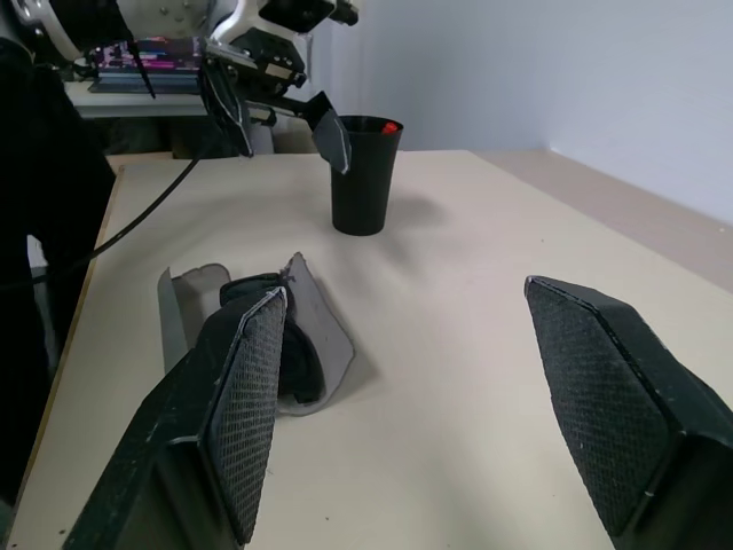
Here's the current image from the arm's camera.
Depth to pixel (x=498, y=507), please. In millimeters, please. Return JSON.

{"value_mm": 229}

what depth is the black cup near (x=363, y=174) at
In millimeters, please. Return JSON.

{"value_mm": 461}

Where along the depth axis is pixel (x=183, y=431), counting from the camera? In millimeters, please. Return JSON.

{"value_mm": 59}

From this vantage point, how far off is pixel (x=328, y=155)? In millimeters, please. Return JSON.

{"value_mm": 350}

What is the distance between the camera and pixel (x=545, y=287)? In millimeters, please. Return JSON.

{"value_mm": 93}

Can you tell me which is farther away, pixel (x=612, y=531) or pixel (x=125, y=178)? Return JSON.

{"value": "pixel (x=125, y=178)"}

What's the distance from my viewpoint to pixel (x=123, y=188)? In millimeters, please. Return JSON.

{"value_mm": 620}

